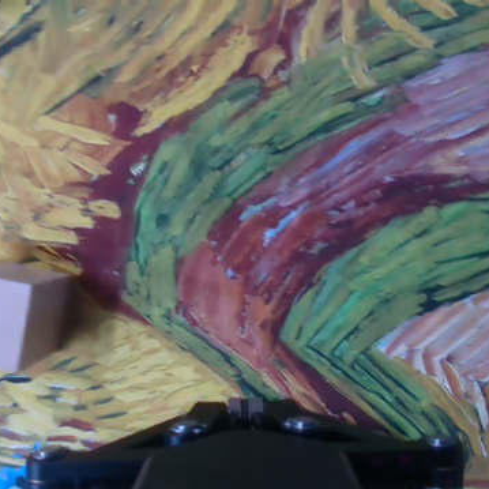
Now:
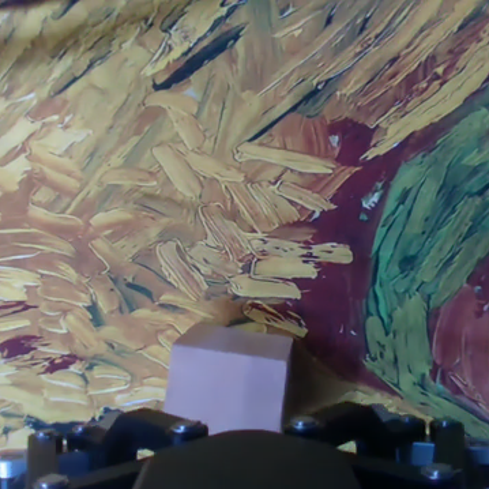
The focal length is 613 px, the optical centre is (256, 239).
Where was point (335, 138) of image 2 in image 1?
[112, 116]
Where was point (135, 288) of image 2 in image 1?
out of view
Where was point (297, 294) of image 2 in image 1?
[75, 241]
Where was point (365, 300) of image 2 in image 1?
[128, 248]
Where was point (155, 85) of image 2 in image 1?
out of view
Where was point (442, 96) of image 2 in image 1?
[195, 89]
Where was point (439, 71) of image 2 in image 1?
[194, 69]
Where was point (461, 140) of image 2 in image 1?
[207, 126]
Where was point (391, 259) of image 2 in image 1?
[150, 216]
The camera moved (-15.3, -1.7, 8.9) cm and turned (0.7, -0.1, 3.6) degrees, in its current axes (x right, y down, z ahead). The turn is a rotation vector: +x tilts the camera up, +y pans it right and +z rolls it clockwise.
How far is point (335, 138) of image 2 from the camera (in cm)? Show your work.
In image 1: (112, 116)
Lens distortion: small
Corrected for the turn = (112, 116) rotated by (-0.7, 0.1, -3.6) degrees = (106, 133)
Shift in x = 106 - 335 = -229 px
Pixels from centre = 106 - 256 = -150 px
Depth = (focal length * move right - pixels from centre * move ahead) / shift = (613 * (-15.3) - (-150) * 8.9) / (-229) = (-9378.9 - (-1335)) / (-229) = -8043.9 / (-229) = 35.1 cm
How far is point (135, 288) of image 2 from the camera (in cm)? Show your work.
In image 1: out of view, so can't triangulate
Depth by eye ~ 37.0 cm
